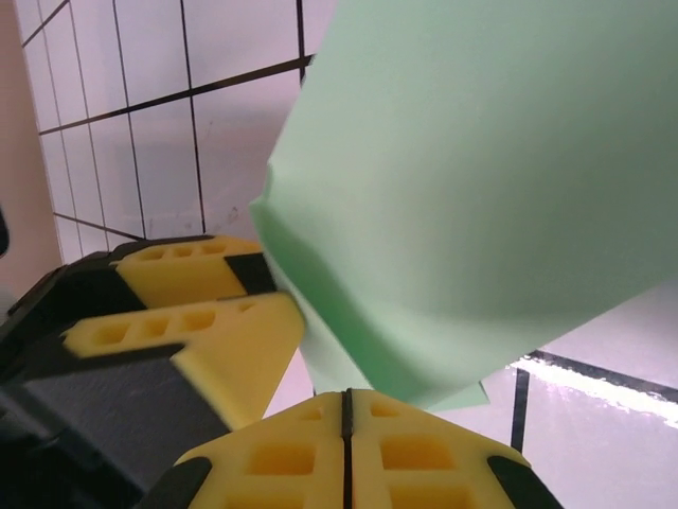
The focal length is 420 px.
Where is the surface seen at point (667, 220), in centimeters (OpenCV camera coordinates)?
(7.8, -0.9, 9.8)

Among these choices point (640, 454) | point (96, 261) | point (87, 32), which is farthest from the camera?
point (87, 32)

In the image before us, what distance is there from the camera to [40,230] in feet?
1.850

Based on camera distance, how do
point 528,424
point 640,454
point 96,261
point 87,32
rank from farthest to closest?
point 87,32, point 96,261, point 528,424, point 640,454

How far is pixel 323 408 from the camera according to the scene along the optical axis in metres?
0.080

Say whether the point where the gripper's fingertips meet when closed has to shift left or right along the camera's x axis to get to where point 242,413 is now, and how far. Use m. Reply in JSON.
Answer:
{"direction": "left", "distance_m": 0.029}

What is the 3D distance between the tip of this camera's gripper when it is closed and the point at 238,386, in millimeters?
36

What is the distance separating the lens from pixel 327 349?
142mm

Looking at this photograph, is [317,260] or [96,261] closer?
[317,260]

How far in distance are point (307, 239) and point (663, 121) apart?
94 mm

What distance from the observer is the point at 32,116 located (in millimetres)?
529

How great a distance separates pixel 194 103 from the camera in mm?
243

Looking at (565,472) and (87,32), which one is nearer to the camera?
(565,472)

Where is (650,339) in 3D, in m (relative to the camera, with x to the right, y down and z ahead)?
(0.080, 0.021, 0.106)

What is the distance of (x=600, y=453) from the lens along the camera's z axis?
0.394 ft

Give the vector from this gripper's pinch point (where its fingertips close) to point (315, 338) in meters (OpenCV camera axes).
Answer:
(-0.010, -0.007, 0.049)

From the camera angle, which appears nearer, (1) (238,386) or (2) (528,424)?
(1) (238,386)

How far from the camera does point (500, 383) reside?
5.46 inches

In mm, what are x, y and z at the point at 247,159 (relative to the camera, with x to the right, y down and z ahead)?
(-47, -51, 216)

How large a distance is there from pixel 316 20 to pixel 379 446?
160mm

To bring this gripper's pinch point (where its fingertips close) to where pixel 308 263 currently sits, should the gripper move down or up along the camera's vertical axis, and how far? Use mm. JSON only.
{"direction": "up", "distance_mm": 33}

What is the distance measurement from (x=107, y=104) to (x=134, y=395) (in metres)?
0.317

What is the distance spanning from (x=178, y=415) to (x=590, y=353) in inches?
4.51

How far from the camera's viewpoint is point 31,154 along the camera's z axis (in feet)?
1.768

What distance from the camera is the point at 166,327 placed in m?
0.117

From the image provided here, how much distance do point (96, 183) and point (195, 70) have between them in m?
0.225

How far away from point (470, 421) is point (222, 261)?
10.7 cm
